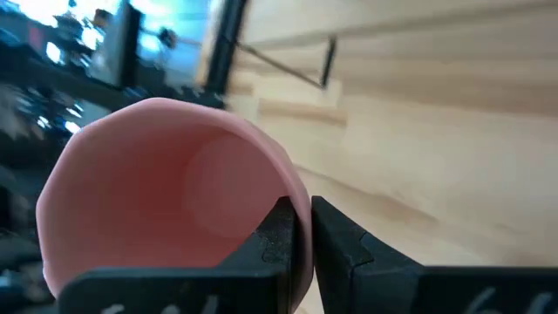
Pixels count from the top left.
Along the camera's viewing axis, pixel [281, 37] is 20 inches out.
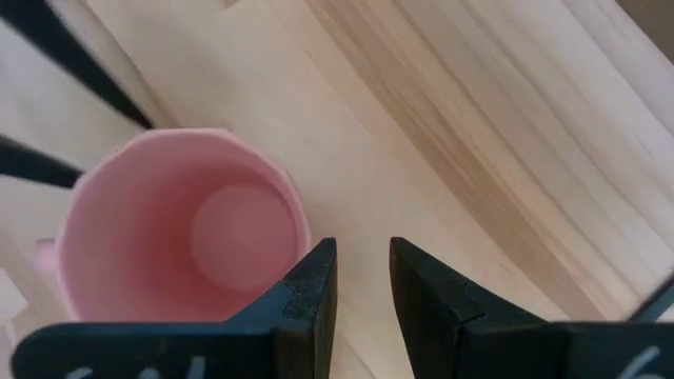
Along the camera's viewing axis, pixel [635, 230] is 9 inches out.
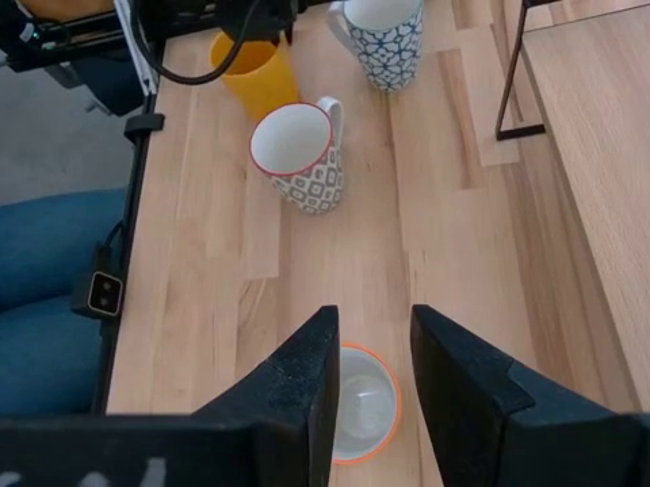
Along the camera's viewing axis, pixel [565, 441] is 2 inches out.
